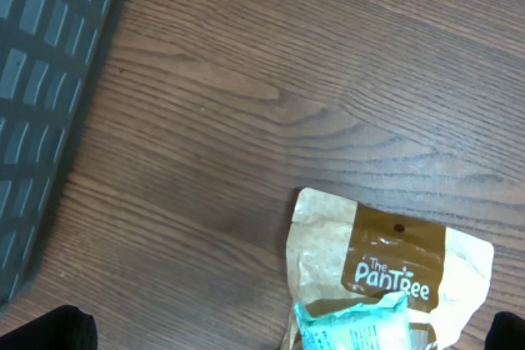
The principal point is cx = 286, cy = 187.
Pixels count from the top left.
Roughly where is the teal packet relative to the camera, in inches? Use x right, y down, z forward for the axes and give x, y, z.

(1.8, 4.0, 10.5)

